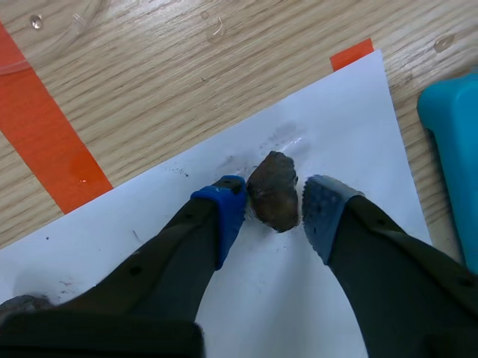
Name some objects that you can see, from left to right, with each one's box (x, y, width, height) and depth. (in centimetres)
- orange tape strip: [0, 23, 113, 190], 9.6 cm
- white paper sheet: [0, 51, 430, 307], 13.3 cm
- clear plastic object: [0, 0, 105, 75], 9.2 cm
- orange tape strip: [330, 38, 44, 34], 11.5 cm
- teal plastic object: [418, 71, 60, 203], 11.6 cm

